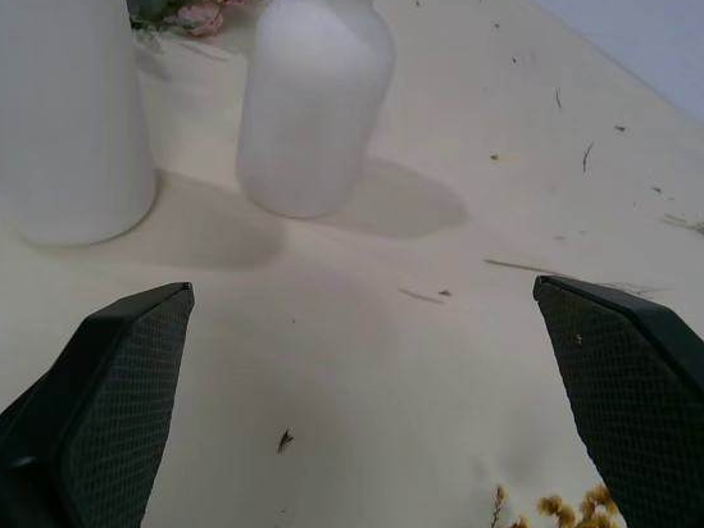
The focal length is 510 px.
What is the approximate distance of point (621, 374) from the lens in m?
0.078

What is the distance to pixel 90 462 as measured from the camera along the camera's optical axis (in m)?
0.060

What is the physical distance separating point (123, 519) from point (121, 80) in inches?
7.71

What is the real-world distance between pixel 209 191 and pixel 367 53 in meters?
0.127

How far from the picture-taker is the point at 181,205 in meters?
0.293

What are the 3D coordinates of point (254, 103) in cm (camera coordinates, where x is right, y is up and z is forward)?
(-5.4, 8.9, 27.4)

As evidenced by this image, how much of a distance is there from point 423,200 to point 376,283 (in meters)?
0.088

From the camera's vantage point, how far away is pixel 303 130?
0.870 ft

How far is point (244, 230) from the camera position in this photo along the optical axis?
29.5 cm

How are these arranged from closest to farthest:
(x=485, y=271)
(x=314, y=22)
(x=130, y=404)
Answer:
(x=130, y=404) → (x=314, y=22) → (x=485, y=271)

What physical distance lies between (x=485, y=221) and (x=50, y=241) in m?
0.267

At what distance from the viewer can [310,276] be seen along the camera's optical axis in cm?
28.5

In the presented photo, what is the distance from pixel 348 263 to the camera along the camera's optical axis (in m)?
0.298

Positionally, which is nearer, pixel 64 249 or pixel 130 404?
pixel 130 404

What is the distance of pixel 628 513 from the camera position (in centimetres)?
7.6

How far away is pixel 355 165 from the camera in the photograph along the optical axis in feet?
0.992

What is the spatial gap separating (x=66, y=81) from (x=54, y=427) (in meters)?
0.182

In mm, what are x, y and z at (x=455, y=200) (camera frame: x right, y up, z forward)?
(73, 45, 361)

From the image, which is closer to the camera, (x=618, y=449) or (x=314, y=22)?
(x=618, y=449)

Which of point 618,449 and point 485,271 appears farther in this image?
point 485,271

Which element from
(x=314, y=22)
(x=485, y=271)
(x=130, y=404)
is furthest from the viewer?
(x=485, y=271)

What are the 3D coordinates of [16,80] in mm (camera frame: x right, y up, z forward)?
(-132, 72, 189)

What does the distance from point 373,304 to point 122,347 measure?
0.217 metres
